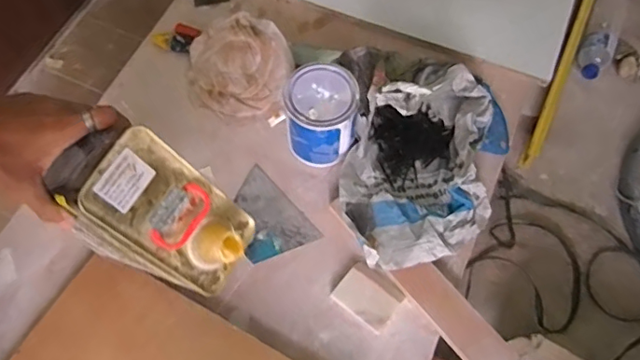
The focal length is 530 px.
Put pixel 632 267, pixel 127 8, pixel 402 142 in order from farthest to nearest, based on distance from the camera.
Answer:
1. pixel 127 8
2. pixel 632 267
3. pixel 402 142

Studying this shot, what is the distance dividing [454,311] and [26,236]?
23.44 inches

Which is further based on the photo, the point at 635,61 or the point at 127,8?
the point at 127,8

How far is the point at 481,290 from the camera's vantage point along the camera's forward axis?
905 millimetres

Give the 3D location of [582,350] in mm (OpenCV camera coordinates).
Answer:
(424, 275, 863)

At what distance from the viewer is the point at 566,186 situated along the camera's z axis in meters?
1.001

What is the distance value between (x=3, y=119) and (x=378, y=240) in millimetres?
452

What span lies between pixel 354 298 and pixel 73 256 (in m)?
0.392

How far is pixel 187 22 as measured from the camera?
919 mm

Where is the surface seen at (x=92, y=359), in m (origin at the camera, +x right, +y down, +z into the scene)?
(-0.289, 0.228, 0.679)

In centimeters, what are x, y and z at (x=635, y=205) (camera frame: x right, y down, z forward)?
(56.5, 4.6, 95.6)

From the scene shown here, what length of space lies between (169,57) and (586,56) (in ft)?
2.676

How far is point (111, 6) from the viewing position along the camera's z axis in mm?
1663

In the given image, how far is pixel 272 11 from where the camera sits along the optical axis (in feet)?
3.055

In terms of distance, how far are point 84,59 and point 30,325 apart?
1098mm

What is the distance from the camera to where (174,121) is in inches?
32.75

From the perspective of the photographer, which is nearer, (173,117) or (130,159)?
(130,159)

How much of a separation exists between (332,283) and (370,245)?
80 millimetres

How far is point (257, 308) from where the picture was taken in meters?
0.715

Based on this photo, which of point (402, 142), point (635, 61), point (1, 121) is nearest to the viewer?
point (1, 121)

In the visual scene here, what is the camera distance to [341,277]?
0.724 metres

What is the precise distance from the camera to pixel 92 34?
5.280 ft

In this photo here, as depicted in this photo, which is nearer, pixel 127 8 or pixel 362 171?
pixel 362 171
